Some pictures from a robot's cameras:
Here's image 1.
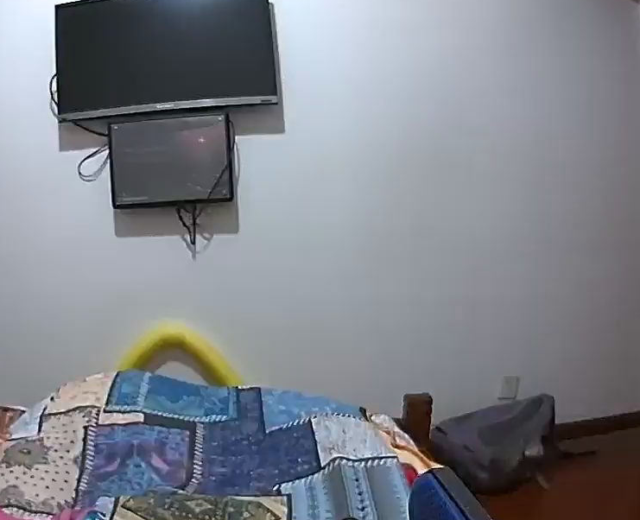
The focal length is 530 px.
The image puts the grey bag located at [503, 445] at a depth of 1.63 m.
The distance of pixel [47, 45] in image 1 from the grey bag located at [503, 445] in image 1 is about 2.06 m.
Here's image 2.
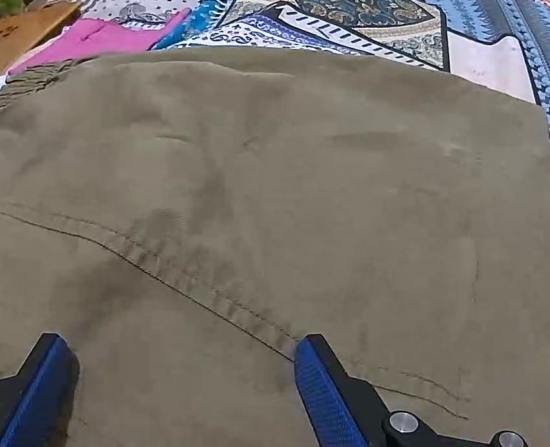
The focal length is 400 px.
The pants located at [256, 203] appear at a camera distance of 0.16 m.
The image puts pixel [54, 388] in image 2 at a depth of 0.08 m.
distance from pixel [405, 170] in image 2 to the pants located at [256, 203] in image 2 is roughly 0.08 m
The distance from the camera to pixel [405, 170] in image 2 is 0.19 m.
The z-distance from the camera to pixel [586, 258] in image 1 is 1.99 m.
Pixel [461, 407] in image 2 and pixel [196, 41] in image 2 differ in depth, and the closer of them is pixel [461, 407] in image 2.
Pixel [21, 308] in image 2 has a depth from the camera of 0.12 m.
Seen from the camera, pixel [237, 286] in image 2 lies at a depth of 0.14 m.
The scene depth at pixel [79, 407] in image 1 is 0.90 m.
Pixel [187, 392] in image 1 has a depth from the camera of 1.02 m.
